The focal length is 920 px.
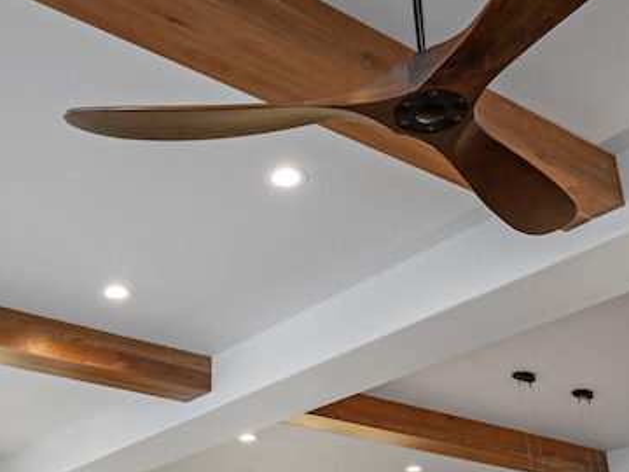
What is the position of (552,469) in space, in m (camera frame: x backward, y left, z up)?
(-6.51, -1.66, -1.63)

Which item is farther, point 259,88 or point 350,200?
point 350,200

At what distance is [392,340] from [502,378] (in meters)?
1.59

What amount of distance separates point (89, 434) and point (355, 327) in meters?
2.56

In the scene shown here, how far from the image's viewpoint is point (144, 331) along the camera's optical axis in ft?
15.3

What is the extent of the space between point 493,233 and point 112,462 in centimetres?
326

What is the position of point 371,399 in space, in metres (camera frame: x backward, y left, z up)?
(-5.46, -0.33, -0.97)

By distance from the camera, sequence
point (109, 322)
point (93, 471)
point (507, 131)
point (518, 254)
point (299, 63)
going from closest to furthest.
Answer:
1. point (299, 63)
2. point (507, 131)
3. point (518, 254)
4. point (109, 322)
5. point (93, 471)

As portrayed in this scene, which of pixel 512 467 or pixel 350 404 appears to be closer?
pixel 350 404

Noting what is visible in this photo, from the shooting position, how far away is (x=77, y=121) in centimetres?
163

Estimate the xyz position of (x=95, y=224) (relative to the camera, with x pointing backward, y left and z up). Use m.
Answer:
(-3.65, 0.88, 0.05)

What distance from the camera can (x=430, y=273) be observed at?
12.6 feet

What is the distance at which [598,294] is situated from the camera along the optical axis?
11.7ft

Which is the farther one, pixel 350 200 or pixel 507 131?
pixel 350 200

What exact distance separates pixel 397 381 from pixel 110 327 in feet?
5.60

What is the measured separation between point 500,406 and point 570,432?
2.79ft

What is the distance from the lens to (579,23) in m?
2.70

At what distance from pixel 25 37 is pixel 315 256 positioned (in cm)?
170

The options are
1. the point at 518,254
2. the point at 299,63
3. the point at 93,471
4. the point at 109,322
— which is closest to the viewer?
the point at 299,63

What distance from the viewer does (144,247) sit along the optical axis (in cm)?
384

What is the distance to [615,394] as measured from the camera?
5.65 metres

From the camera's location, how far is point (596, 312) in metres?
4.52

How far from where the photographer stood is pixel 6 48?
2667mm
